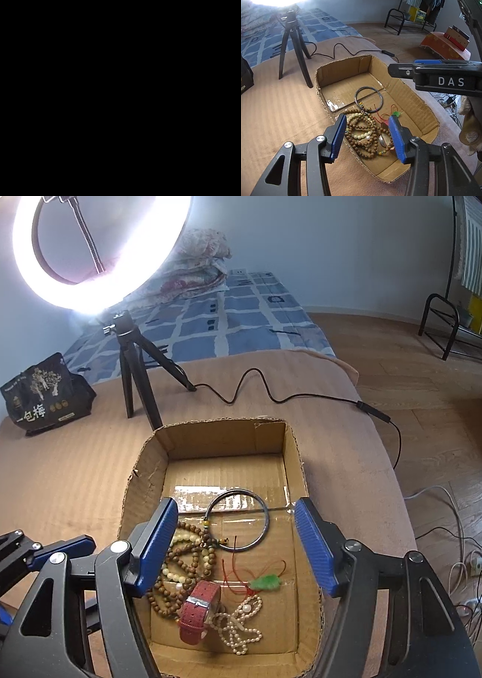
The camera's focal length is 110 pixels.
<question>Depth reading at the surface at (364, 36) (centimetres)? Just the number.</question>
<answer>125.2</answer>
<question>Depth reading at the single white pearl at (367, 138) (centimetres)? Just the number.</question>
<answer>21.4</answer>
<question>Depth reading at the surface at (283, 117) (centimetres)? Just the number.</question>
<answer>21.7</answer>
